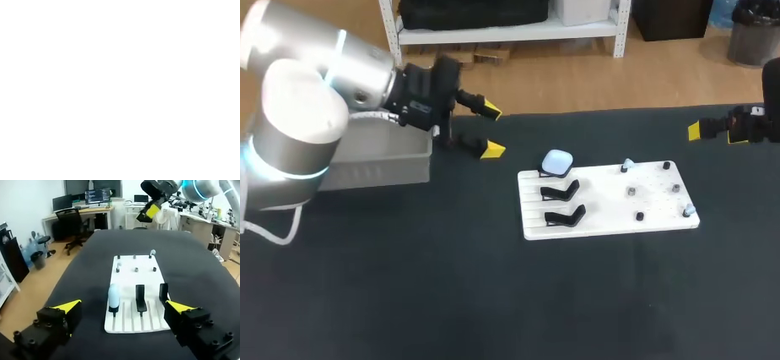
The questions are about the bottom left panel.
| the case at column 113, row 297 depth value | 23.3 cm |
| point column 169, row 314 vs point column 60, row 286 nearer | Point column 169, row 314 |
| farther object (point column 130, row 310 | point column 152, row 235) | Point column 152, row 235 |
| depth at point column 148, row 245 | 52.5 cm |
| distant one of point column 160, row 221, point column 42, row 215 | Point column 42, row 215 |
